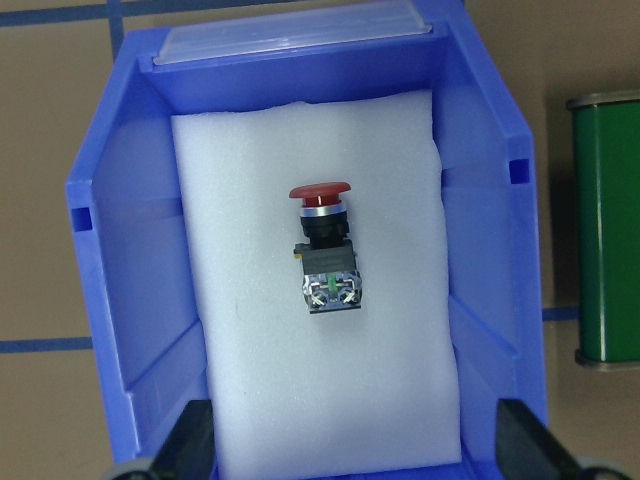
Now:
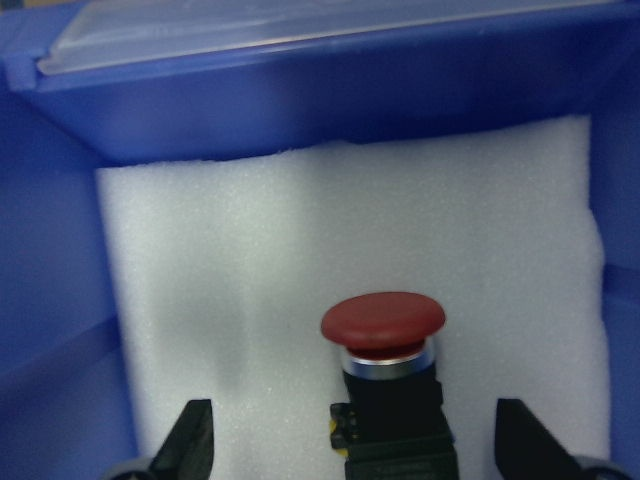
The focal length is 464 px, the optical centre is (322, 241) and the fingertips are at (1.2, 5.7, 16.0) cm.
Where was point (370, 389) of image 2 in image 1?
[312, 222]
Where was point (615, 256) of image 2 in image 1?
[447, 165]
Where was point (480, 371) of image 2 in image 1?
[376, 228]
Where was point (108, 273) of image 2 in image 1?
[177, 173]
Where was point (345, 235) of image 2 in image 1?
[303, 153]
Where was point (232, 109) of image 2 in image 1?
[245, 84]
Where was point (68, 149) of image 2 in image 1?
[160, 104]
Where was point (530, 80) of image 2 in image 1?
[394, 71]
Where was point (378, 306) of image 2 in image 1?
[319, 185]
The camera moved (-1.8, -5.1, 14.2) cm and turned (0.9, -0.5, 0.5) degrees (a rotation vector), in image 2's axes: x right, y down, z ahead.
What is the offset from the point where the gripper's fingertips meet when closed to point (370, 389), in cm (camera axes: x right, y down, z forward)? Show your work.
Same point in image 1: (312, 222)
Lens distortion: small
With the camera's turn undone = (312, 222) rotated by (-0.9, 0.5, -0.5) degrees = (316, 229)
Parallax in y = 229 − 389 = -160 px
Pixels from centre = 229 − 241 = -12 px
Depth = (focal length × move down − pixels from centre × move ahead) / parallax = (464 × (-5.1) − (-12) × 14.2) / (-160) = (-2366.4 − (-170.4)) / (-160) = -2196 / (-160) = 13.7 cm
Right of the camera = (x − centre x) × depth / focal length = (370 − 322) × 13.7 / 464 = 1.4 cm
Down from the camera = (y − centre y) × depth / focal length = (389 − 241) × 13.7 / 464 = 4.4 cm
From the fingertips = (right, down, depth) − fingertips = (1.4, 4.4, 13.7) − (1.2, 5.7, 16.0) = (0.2, -1.3, -2.3) cm
Would the fingertips close on that exact spot? maybe
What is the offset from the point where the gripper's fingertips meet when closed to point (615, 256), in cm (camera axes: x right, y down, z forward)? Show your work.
Same point in image 1: (447, 165)
Lens distortion: small
With the camera's turn undone = (447, 165) rotated by (-0.9, 0.5, -0.5) degrees = (450, 171)
Parallax in x = 450 − 615 = -165 px
Pixels from centre = 450 − 322 = 128 px
Depth = (focal length × move right − pixels from centre × move ahead) / parallax = (464 × (-1.8) − 128 × 14.2) / (-165) = (-835.2 − 1817.6) / (-165) = -2652.8 / (-165) = 16.1 cm
Right of the camera = (x − centre x) × depth / focal length = (615 − 322) × 16.1 / 464 = 10.2 cm
Down from the camera = (y − centre y) × depth / focal length = (256 − 241) × 16.1 / 464 = 0.5 cm
From the fingertips = (right, down, depth) − fingertips = (10.2, 0.5, 16.1) − (1.2, 5.7, 16.0) = (9.0, -5.2, 0.1) cm
Would the fingertips close on that exact spot? no
